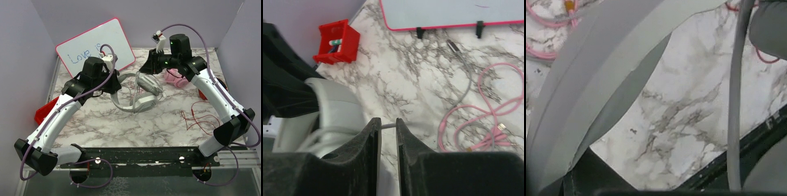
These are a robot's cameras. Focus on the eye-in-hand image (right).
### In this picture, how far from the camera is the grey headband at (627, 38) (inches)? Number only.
3

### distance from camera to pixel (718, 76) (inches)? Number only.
21

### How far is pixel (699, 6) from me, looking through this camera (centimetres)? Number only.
9

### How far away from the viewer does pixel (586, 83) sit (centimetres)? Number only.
9

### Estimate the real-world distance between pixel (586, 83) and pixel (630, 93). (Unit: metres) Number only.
0.02

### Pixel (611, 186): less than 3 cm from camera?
no

